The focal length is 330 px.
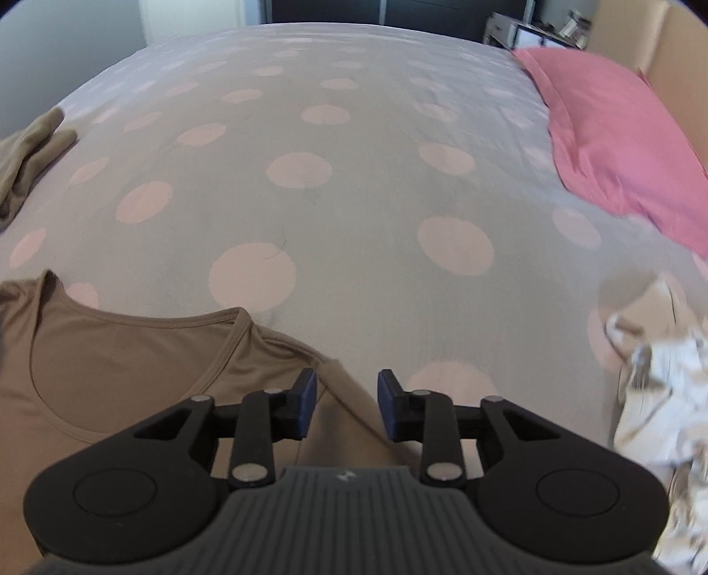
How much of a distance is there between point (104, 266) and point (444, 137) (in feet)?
1.428

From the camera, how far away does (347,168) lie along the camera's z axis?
34.4 cm

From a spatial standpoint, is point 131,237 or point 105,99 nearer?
point 131,237

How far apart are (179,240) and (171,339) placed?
4.07 inches

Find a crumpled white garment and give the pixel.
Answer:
(655, 389)

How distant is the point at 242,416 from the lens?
0.264ft

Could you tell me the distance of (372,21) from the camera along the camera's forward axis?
5.143 ft

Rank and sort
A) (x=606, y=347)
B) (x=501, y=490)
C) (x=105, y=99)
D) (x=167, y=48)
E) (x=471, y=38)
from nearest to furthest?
(x=501, y=490)
(x=606, y=347)
(x=105, y=99)
(x=167, y=48)
(x=471, y=38)

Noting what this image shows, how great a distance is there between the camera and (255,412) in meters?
0.083

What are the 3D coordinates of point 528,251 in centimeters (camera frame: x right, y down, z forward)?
(17.6, -4.5, 28.8)

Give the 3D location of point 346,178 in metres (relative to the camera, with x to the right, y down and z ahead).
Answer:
(-0.002, -0.125, 0.333)

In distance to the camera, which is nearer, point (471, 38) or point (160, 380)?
point (160, 380)

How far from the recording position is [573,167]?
39.3 cm

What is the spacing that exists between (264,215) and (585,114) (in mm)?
572

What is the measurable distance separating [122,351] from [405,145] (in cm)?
37.7

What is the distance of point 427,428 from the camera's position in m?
0.076

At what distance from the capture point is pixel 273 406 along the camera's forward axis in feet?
0.306

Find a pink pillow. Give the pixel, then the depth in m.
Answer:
[611,146], 0.357 m

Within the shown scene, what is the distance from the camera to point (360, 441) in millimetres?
182
